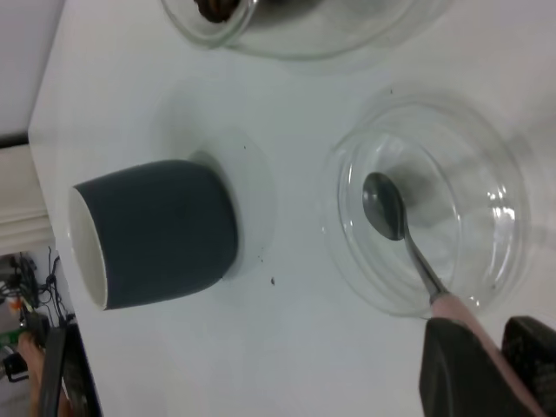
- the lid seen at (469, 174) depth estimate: 193 mm
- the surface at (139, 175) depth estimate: 334 mm
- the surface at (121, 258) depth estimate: 299 mm
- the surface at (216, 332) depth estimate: 415 mm
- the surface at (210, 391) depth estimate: 452 mm
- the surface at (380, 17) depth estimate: 212 mm
